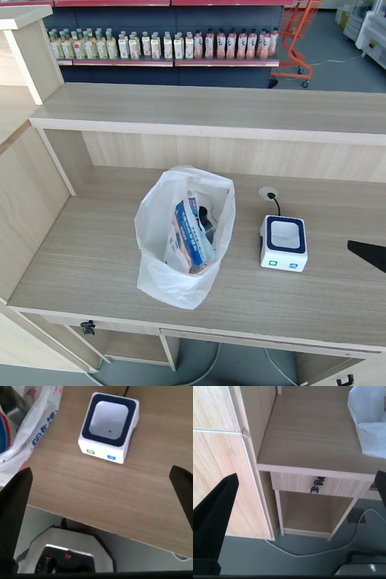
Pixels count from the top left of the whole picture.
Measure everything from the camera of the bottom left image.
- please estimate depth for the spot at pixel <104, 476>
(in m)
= 0.367
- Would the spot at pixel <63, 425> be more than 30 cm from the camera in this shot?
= yes
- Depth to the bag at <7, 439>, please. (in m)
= 0.344
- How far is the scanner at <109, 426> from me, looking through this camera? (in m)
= 0.328
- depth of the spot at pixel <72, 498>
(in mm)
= 367
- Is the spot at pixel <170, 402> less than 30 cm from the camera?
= no
